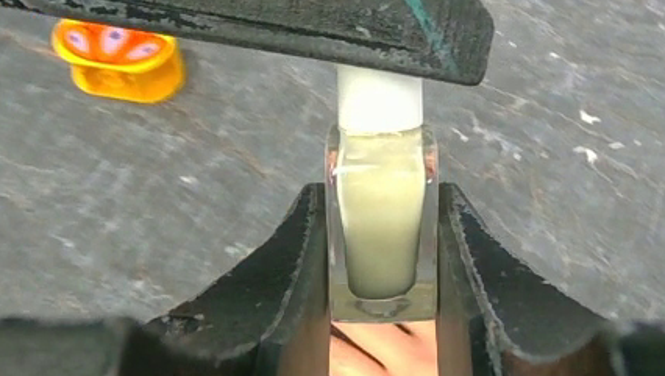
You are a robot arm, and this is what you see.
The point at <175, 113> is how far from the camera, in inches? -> 15.1 in
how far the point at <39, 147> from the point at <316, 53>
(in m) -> 0.305 m
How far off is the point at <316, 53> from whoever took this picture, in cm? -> 11.2 cm
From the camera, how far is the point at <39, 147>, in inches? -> 14.8 in
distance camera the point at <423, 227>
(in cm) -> 12.1 cm
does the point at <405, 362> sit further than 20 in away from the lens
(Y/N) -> N
